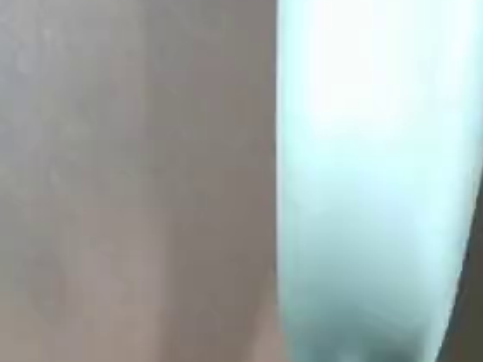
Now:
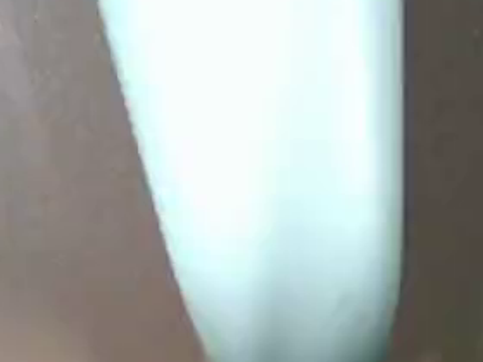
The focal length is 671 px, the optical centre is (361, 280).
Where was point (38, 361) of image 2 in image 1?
out of view
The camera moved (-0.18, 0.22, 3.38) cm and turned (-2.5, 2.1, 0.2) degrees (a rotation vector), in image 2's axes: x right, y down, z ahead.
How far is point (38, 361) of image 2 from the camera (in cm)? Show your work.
In image 1: out of view, so can't triangulate
Depth ≈ 18.6 cm
